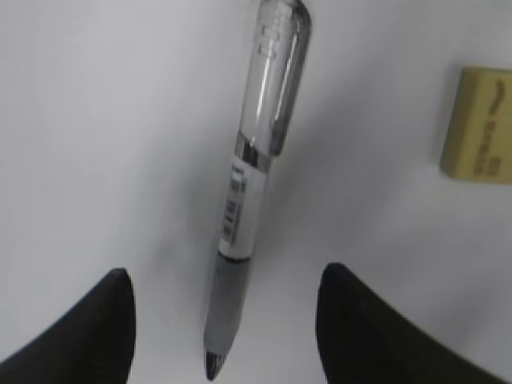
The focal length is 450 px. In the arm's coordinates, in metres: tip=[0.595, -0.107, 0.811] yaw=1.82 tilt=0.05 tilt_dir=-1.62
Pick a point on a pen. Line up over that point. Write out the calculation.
Pen: pixel (248, 195)
Where the gripper would land: (229, 249)
Error right in the image: about 0.007 m
Error up in the image: about 0.018 m
Image right, in the arm's axes = (cos(yaw), sin(yaw)) = (cos(1.82), sin(1.82)) = (-0.247, 0.969)
Image up, in the arm's axes = (-sin(yaw), cos(yaw)) = (-0.969, -0.247)
Move = error right * image right + error up * image up = 0.007 * (-0.247, 0.969) + 0.018 * (-0.969, -0.247) = (-0.019, 0.002) m
Target = tip + move = (0.595, -0.107) + (-0.019, 0.002) = (0.576, -0.105) m
Distance to move = sqrt((-0.019)^2 + 0.002^2) = 0.019 m
Lined up to begin with (within 0.02 m)? 0.019 < 0.02, so yes
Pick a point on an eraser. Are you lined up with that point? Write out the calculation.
Eraser: pixel (484, 123)
Where the gripper would land: (229, 249)
Error right in the image: about 0.071 m
Error up in the image: about 0.042 m
Image right, in the arm's axes = (cos(yaw), sin(yaw)) = (cos(1.82), sin(1.82)) = (-0.247, 0.969)
Image up, in the arm's axes = (-sin(yaw), cos(yaw)) = (-0.969, -0.247)
Move = error right * image right + error up * image up = 0.071 * (-0.247, 0.969) + 0.042 * (-0.969, -0.247) = (-0.058, 0.058) m
Target = tip + move = (0.595, -0.107) + (-0.058, 0.058) = (0.537, -0.049) m
Distance to move = sqrt((-0.058)^2 + 0.058^2) = 0.082 m
Lined up (within 0.02 m)? 0.082 >= 0.02, so no
